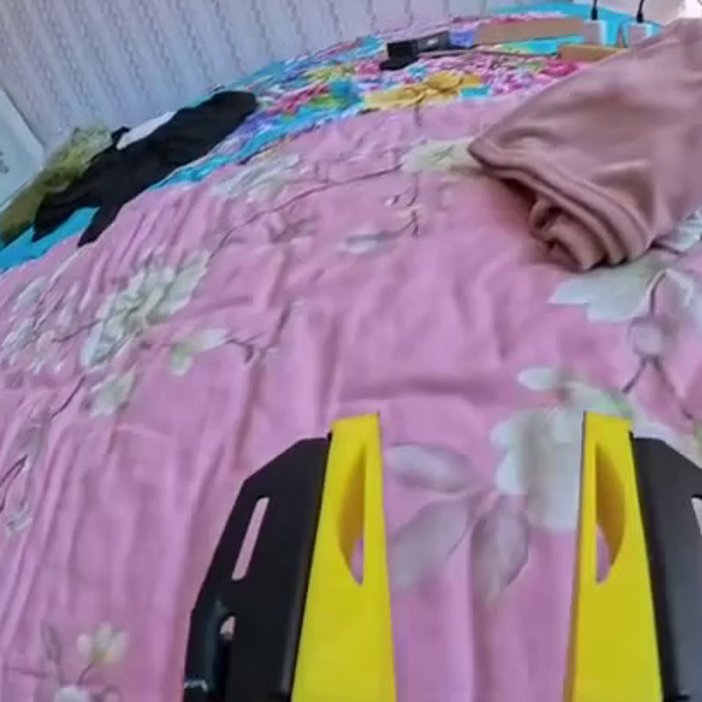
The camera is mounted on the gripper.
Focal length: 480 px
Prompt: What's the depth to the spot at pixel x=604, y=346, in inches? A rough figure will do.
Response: Its depth is about 11 in.

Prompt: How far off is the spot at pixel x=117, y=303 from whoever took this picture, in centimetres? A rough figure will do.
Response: It's 63 cm away.

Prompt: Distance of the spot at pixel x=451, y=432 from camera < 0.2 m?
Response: no

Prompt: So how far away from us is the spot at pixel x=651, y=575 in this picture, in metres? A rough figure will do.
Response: Approximately 0.06 m.

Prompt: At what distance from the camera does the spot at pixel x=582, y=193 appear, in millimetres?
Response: Close to 346 mm.

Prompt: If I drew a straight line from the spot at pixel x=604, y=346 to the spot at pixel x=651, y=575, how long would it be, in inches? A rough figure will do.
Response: Around 10 in.

